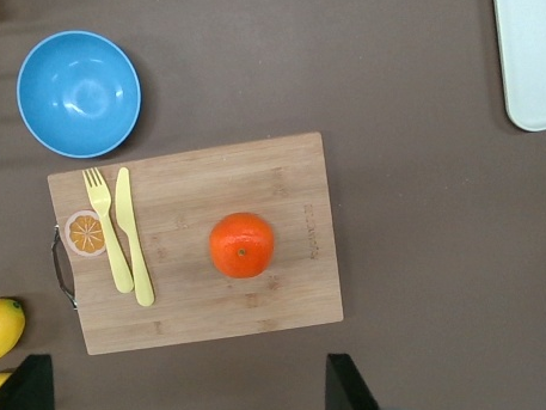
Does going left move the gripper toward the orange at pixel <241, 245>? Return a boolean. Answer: false
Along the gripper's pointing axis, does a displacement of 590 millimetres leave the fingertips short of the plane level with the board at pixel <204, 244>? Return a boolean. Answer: false
